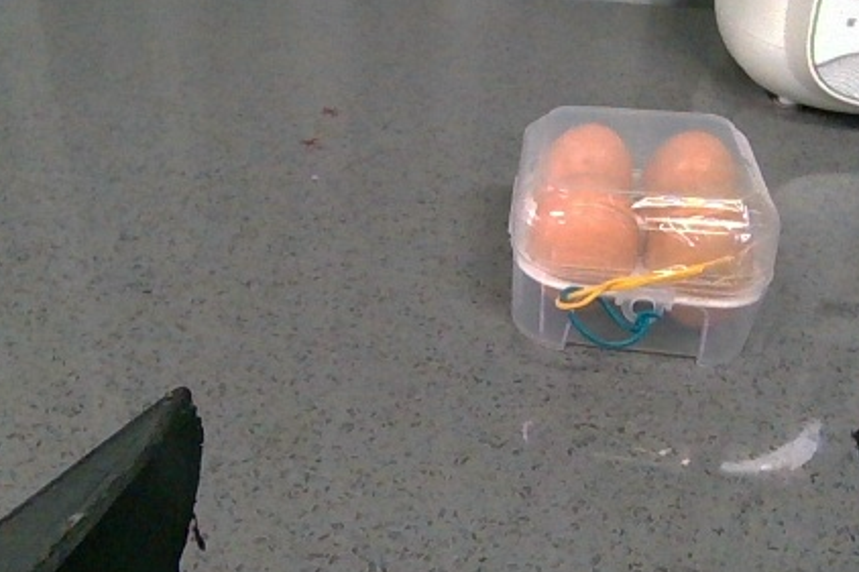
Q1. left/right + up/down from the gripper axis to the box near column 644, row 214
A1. right: 6.0 cm, down: 7.1 cm

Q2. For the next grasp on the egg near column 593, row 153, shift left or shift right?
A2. right

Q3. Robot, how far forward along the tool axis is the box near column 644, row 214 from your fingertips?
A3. around 19.1 cm

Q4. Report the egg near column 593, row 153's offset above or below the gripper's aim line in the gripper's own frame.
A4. down: 6.9 cm

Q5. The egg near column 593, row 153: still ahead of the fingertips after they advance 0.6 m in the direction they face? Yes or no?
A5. no

